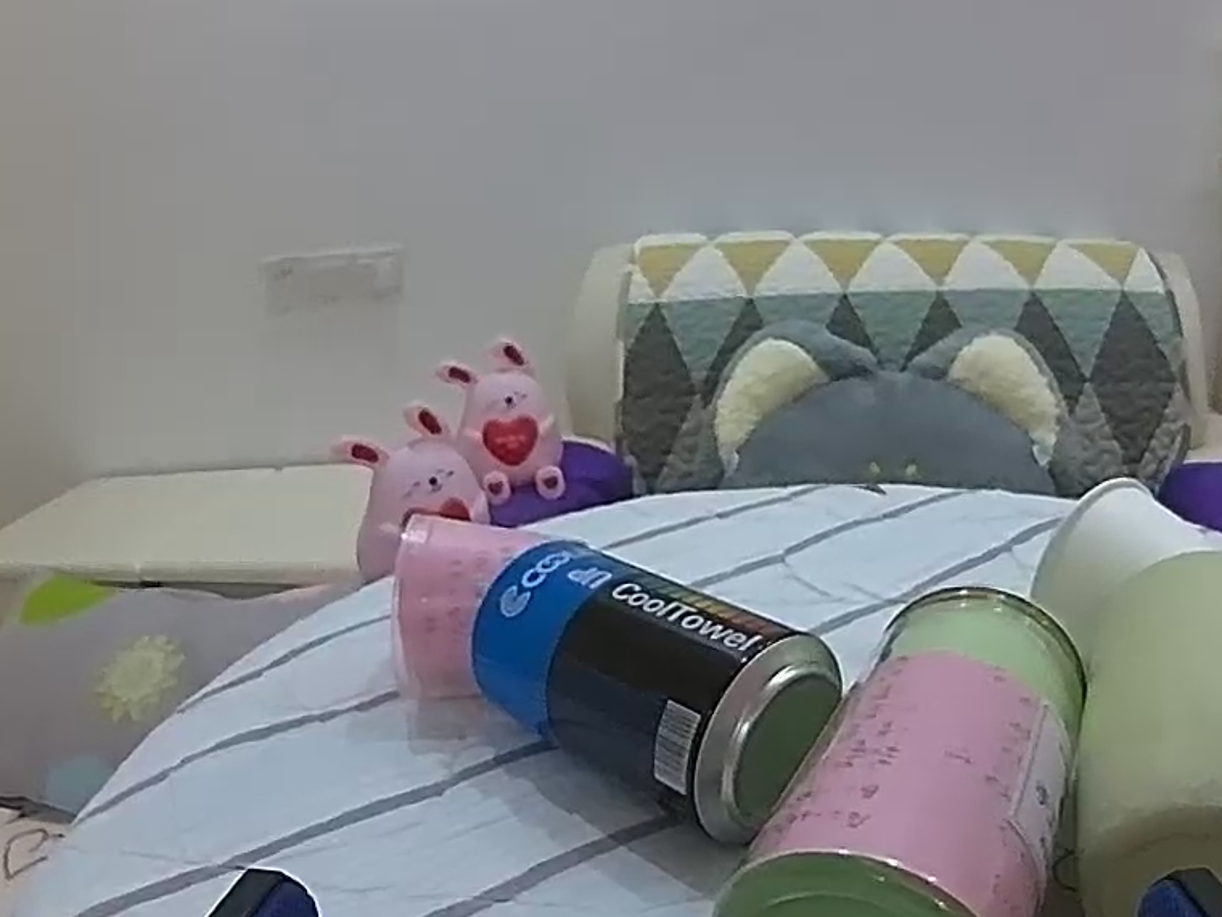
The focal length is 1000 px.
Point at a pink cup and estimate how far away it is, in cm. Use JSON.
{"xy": [442, 560], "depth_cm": 33.6}
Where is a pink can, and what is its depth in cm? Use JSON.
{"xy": [881, 909], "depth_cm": 18.0}
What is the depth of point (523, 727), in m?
0.344
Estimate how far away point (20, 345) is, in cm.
148.7
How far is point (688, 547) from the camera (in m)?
0.480
